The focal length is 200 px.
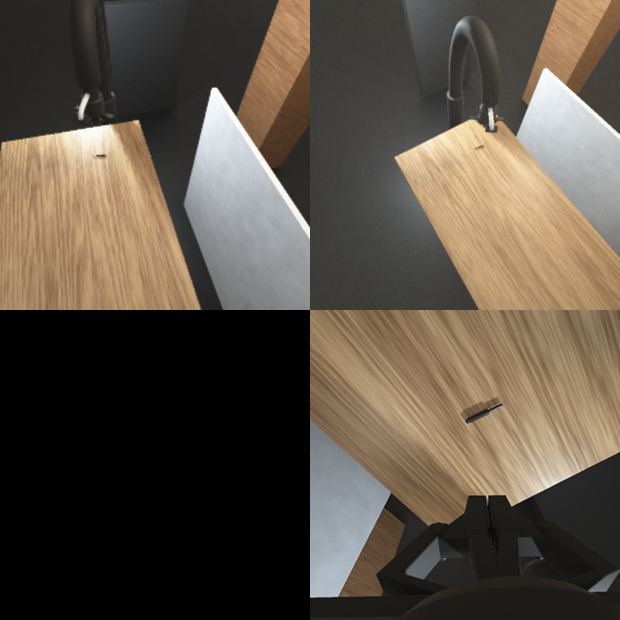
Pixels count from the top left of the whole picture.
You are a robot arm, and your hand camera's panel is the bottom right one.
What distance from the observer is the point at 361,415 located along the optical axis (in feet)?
0.83

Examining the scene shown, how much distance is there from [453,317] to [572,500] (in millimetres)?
1611

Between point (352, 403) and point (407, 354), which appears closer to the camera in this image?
point (407, 354)

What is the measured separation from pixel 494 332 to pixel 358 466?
0.69 m

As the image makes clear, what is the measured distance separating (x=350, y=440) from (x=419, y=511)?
0.488 ft

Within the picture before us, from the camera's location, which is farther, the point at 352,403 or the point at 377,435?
the point at 377,435

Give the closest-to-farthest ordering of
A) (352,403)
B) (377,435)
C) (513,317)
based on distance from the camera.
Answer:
(513,317) → (352,403) → (377,435)

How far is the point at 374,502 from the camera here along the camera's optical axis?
711 millimetres

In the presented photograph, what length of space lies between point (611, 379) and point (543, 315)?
110mm

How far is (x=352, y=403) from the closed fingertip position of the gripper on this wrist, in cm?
22.7

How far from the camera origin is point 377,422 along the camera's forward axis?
0.26 metres

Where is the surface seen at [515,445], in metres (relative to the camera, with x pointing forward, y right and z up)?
(0.275, 0.069, 0.026)

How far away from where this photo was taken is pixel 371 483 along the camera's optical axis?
748mm

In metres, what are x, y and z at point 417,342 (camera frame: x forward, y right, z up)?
(0.215, -0.051, 0.131)

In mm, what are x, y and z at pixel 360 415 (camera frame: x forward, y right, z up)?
(254, -132, 62)

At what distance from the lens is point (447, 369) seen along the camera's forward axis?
0.23m

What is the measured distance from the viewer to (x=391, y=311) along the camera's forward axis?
202 mm

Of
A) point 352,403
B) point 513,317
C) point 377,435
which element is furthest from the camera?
point 377,435

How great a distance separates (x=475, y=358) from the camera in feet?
0.73

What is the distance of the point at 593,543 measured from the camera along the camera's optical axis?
176.1cm

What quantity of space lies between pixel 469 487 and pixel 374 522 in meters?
0.50

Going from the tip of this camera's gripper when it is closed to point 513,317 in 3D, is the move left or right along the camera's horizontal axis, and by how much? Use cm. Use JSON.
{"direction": "right", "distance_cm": 3.9}

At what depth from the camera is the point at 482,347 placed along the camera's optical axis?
217 mm

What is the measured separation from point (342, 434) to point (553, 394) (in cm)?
27.3

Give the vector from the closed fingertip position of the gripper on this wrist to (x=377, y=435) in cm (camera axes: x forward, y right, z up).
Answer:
(16.4, -12.7, 6.0)
